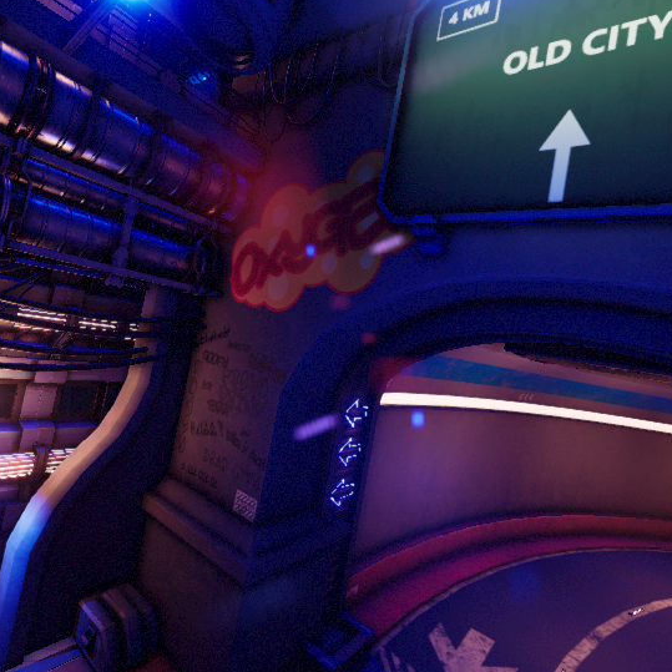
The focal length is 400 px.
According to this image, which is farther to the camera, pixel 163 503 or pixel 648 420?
pixel 648 420

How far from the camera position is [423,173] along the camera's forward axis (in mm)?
8778

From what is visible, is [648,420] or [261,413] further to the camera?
[648,420]

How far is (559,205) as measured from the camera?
22.9 feet

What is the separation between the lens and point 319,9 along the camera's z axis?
10.5 metres

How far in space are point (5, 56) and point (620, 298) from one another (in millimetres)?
13534

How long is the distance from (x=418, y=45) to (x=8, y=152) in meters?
9.60

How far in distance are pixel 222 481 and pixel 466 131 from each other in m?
11.6

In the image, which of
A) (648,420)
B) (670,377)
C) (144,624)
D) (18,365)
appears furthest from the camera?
(648,420)

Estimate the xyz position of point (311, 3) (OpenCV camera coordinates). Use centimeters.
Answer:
(-65, -885, 1035)

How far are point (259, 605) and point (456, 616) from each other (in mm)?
9654

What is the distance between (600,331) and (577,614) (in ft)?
53.4

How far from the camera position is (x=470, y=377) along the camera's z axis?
66.6ft

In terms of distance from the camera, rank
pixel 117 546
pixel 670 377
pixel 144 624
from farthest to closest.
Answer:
pixel 117 546 > pixel 144 624 > pixel 670 377

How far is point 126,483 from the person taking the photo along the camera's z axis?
43.3 feet

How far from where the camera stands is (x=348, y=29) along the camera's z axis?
11.0 meters

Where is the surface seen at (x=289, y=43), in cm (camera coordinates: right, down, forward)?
(-139, -897, 1199)

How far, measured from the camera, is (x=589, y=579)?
21.4 meters

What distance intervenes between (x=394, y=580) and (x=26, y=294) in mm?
18148

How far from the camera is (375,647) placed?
1419 centimetres

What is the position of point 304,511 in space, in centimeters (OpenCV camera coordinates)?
(-97, 561, 1306)

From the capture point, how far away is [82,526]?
12.4 m
